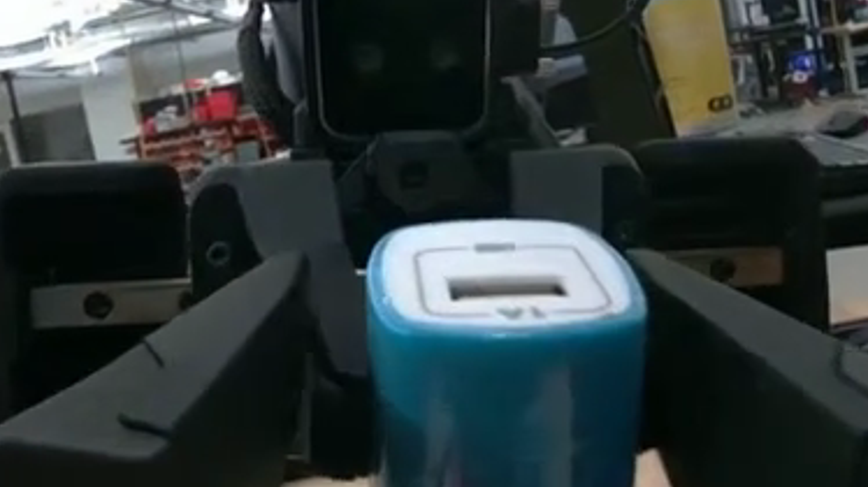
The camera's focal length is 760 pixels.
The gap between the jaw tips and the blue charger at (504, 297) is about 1.3 in.
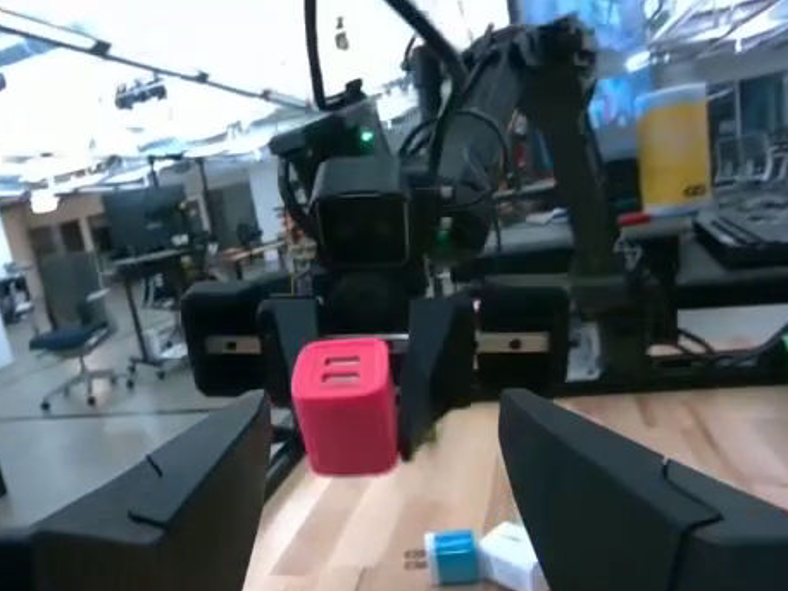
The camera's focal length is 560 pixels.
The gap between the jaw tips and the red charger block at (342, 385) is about 2.7 in.
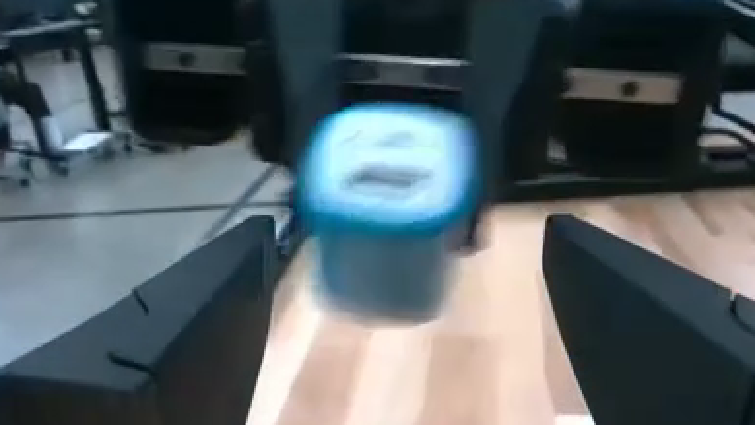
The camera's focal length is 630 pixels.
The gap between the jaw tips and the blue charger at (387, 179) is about 0.5 in.
